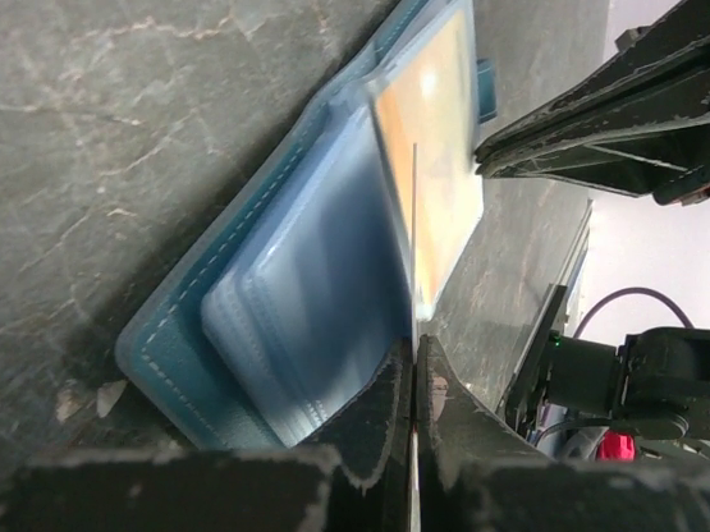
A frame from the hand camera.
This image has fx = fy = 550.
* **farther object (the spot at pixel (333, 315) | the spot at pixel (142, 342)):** spot at pixel (333, 315)
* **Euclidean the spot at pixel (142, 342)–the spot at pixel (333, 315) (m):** 0.048
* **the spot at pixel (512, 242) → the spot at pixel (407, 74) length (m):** 0.210
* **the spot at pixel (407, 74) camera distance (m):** 0.149
